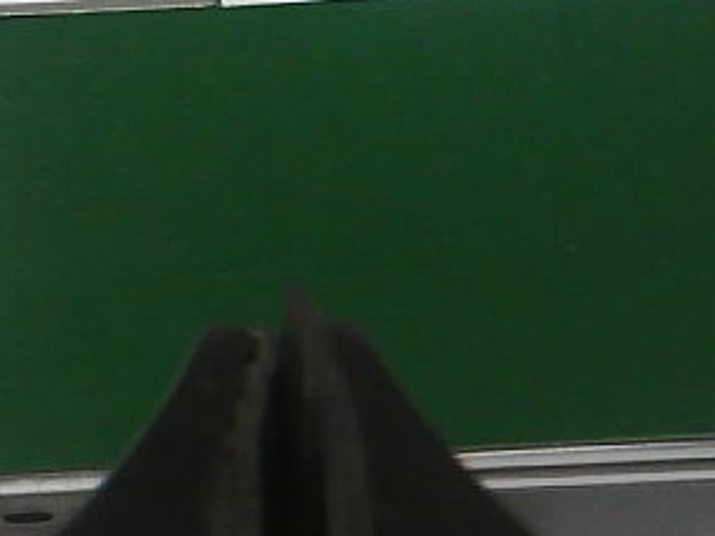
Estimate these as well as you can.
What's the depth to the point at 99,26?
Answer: 14.5in
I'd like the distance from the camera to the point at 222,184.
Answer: 13.4in
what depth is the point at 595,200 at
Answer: 13.3in
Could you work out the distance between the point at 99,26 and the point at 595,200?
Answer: 6.1in
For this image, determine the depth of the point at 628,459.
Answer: 11.9in
